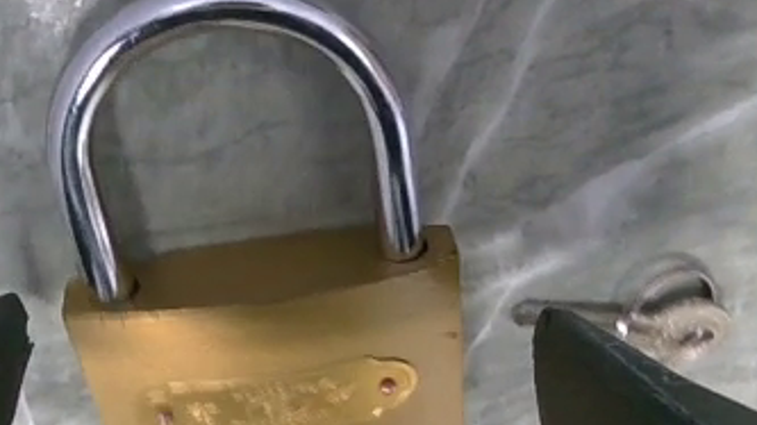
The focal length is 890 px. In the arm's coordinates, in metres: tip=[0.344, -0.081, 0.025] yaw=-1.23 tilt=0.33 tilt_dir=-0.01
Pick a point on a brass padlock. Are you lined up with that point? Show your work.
Brass padlock: at (267, 360)
Going straight down, the gripper lands at: (279, 322)
Offset right in the picture ≈ -0.003 m
Offset up in the picture ≈ -0.005 m
Picture right, in the arm's axes = (cos(yaw), sin(yaw)) = (cos(-1.23), sin(-1.23)) = (0.334, -0.942)
Picture up, in the arm's axes = (-sin(yaw), cos(yaw)) = (0.942, 0.334)
Move = offset right × picture right + offset up × picture up = -0.003 × (0.334, -0.942) + (-0.005) × (0.942, 0.334) = (-0.006, 0.001) m
New position = tip + move = (0.344, -0.081) + (-0.006, 0.001) = (0.338, -0.080) m
Distance to move = √((-0.006)² + 0.001²) = 0.006 m
Lined up (within 0.02 m)? 0.006 < 0.02, so yes
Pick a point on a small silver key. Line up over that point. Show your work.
Small silver key: at (660, 314)
Going straight down, the gripper lands at: (279, 322)
Offset right in the picture ≈ 0.076 m
Offset up in the picture ≈ -0.016 m
Picture right, in the arm's axes = (cos(yaw), sin(yaw)) = (cos(-1.23), sin(-1.23)) = (0.334, -0.942)
Picture up, in the arm's axes = (-sin(yaw), cos(yaw)) = (0.942, 0.334)
Move = offset right × picture right + offset up × picture up = 0.076 × (0.334, -0.942) + (-0.016) × (0.942, 0.334) = (0.010, -0.077) m
New position = tip + move = (0.344, -0.081) + (0.010, -0.077) = (0.354, -0.158) m
Distance to move = √(0.010² + (-0.077)²) = 0.078 m
Already lined up (within 0.02 m)? 0.078 ≥ 0.02, so no
